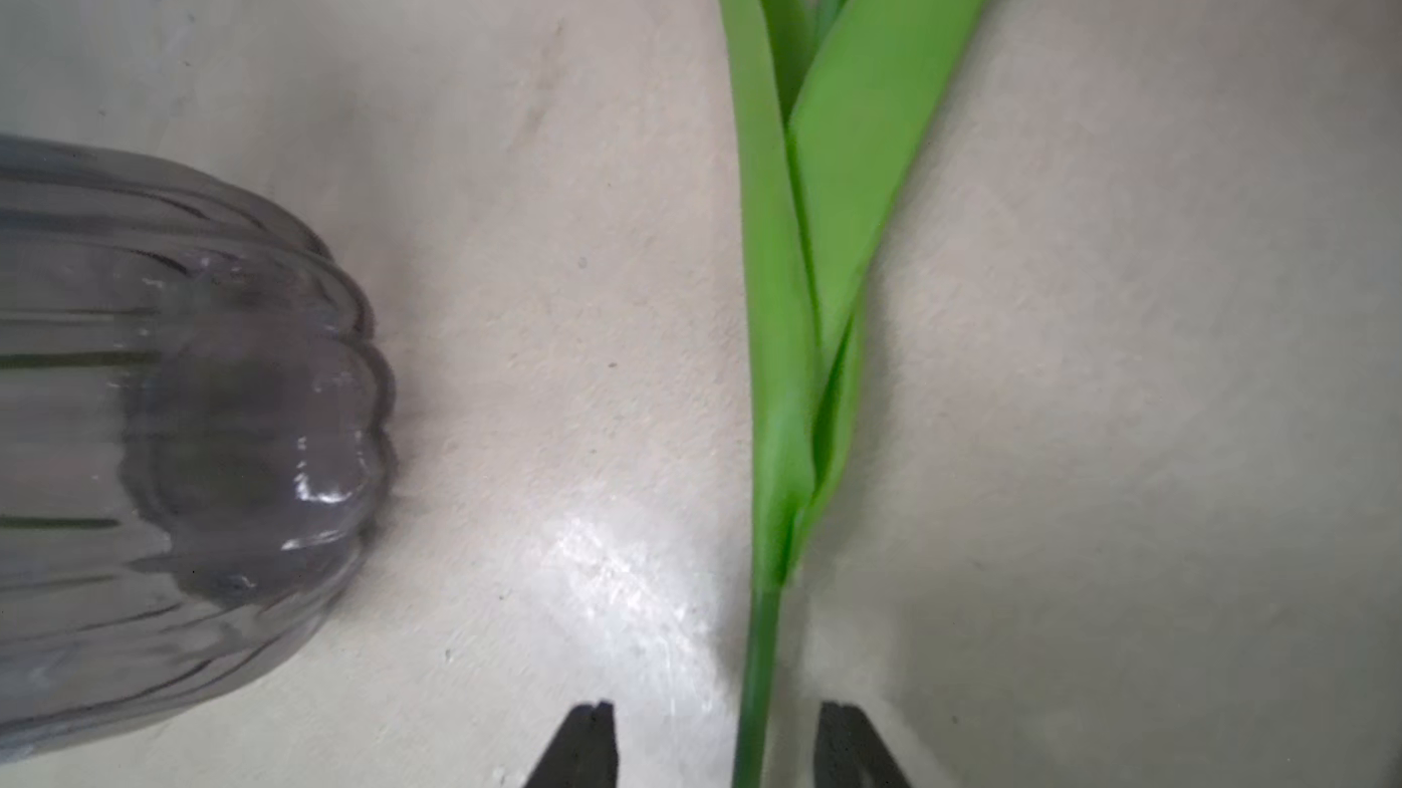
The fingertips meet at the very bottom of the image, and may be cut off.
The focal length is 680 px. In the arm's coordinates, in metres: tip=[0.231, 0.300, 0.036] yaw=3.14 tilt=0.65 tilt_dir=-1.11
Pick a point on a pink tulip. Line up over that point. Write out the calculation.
Pink tulip: at (748, 770)
Going straight down, the gripper lands at: (753, 704)
Offset right in the image ≈ -0.001 m
Offset up in the image ≈ -0.010 m
Image right, in the arm's axes = (cos(yaw), sin(yaw)) = (cos(3.14), sin(3.14)) = (-1.000, 0.002)
Image up, in the arm's axes = (-sin(yaw), cos(yaw)) = (-0.002, -1.000)
Move = offset right × image right + offset up × image up = -0.001 × (-1.000, 0.002) + (-0.010) × (-0.002, -1.000) = (0.001, 0.010) m
New position = tip + move = (0.231, 0.300) + (0.001, 0.010) = (0.232, 0.310) m
Length of the move = √(0.001² + 0.010²) = 0.010 m
Lined up to begin with (within 0.02 m)? 0.010 < 0.02, so yes
